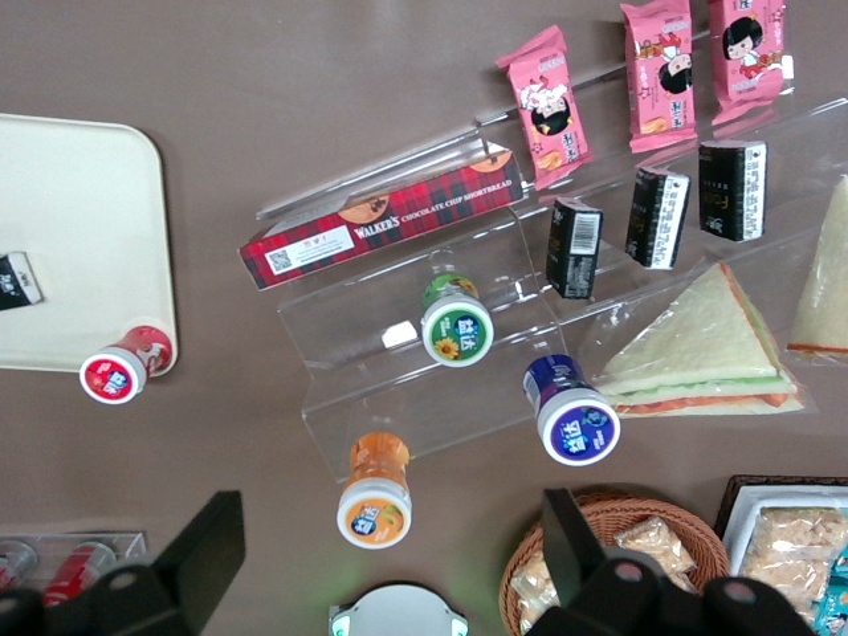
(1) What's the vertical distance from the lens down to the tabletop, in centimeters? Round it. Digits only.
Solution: 53
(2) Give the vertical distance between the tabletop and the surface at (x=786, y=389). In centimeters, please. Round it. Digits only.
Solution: 26
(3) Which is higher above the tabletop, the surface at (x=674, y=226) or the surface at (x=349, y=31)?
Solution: surface at (x=674, y=226)
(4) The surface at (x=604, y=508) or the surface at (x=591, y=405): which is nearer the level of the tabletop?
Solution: surface at (x=604, y=508)
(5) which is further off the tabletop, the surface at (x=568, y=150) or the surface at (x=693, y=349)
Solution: surface at (x=693, y=349)
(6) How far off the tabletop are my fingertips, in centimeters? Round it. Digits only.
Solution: 41
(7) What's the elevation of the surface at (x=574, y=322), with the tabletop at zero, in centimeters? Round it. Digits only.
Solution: 15
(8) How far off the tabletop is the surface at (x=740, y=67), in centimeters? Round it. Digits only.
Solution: 7
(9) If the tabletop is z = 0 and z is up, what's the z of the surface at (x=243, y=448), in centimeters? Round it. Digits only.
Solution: 0
